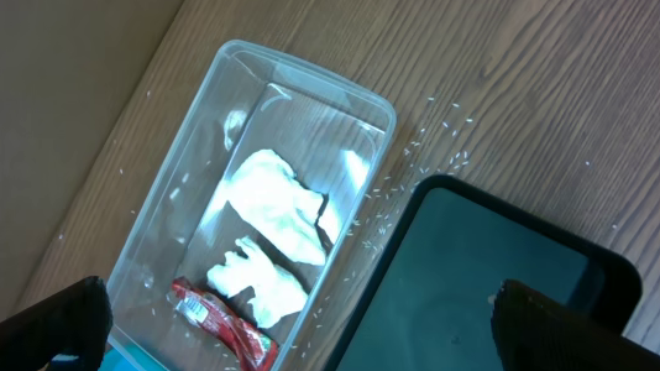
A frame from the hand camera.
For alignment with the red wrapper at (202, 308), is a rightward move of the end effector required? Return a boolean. false
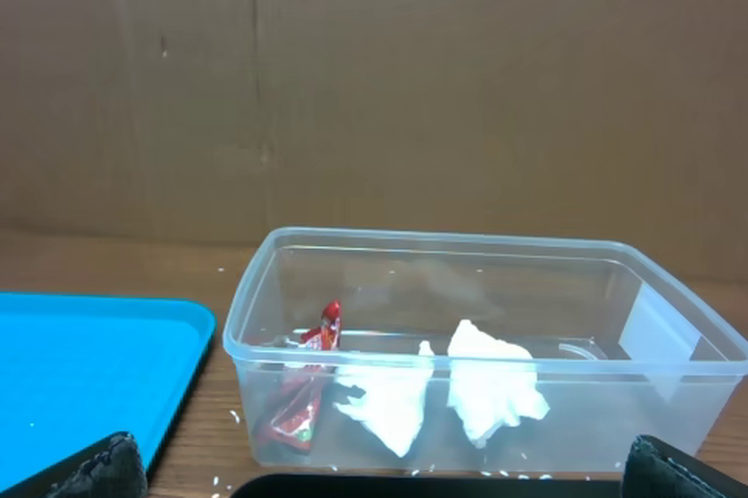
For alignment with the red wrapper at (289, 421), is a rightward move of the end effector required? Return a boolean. false
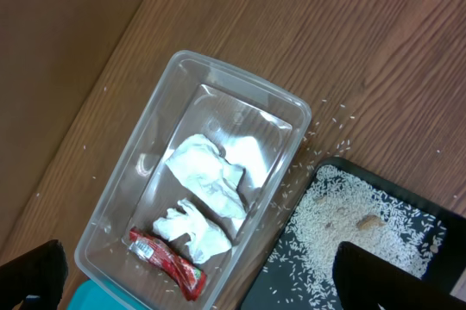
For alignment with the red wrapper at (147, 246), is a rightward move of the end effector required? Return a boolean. false
